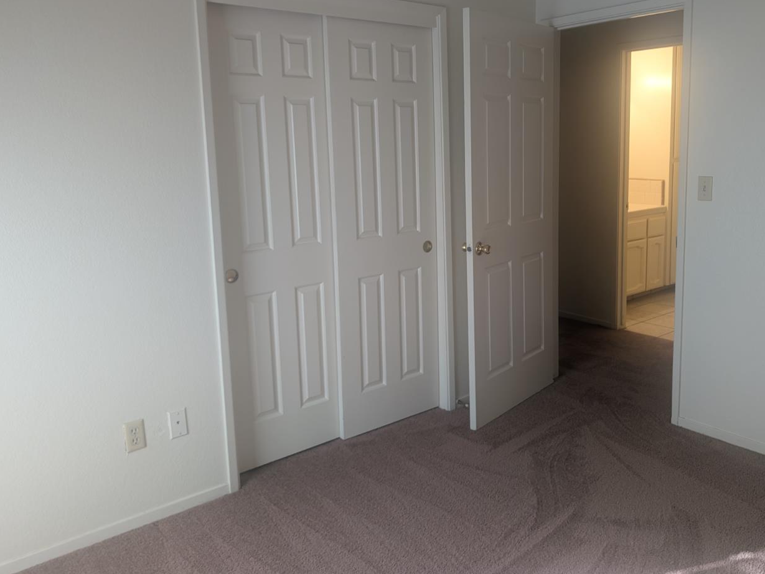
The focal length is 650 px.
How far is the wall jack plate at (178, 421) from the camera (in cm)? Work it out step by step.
Edges: (176, 410), (179, 437)
Real size ≈ 11.0 cm
Size in pixels = √((179 - 176)² + (437 - 410)²) = 27 px
Depth = focal length × real size / size in pixels = 650 × 11.0 / 27 = 264.8 cm
